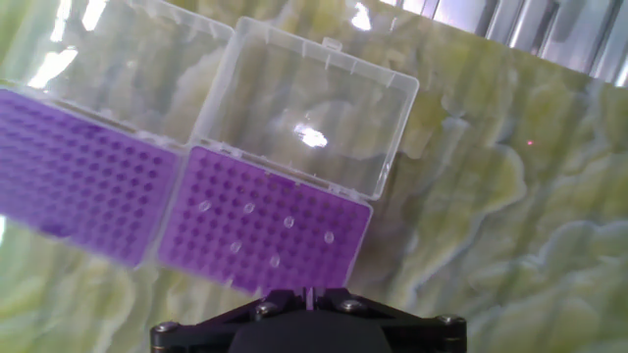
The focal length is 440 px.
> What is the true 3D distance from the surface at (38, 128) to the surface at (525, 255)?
roughly 13.3 inches
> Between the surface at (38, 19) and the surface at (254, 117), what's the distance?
roughly 6.6 inches
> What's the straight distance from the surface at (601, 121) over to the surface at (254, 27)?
roughly 9.8 inches
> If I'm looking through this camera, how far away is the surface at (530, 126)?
roughly 12.2 inches
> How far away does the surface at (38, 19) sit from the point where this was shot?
roughly 12.4 inches
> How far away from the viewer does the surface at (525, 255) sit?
roughly 12.5 inches
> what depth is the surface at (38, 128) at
roughly 11.0 inches
